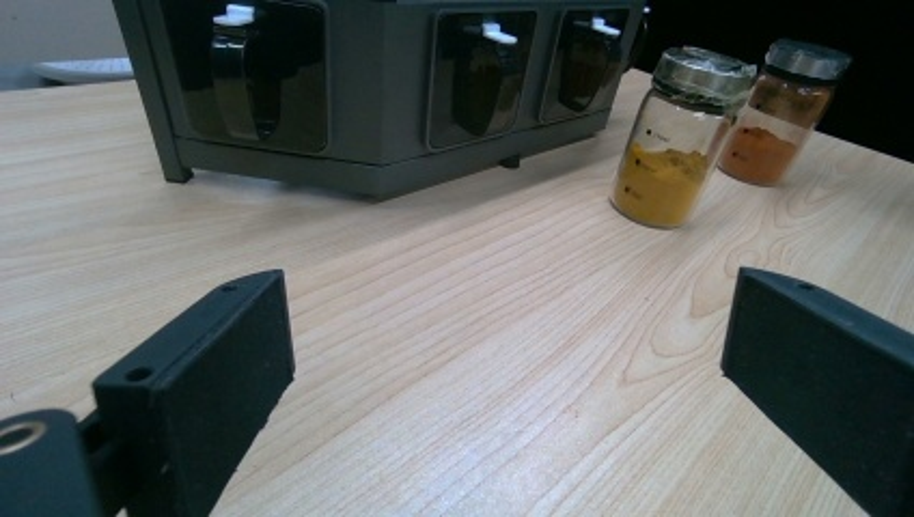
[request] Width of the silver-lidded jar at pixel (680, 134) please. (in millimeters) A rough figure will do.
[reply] 54 mm.
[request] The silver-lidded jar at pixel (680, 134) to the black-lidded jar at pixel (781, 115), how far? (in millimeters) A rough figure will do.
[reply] 144 mm.
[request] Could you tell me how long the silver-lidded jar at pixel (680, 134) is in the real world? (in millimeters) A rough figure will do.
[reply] 111 mm.
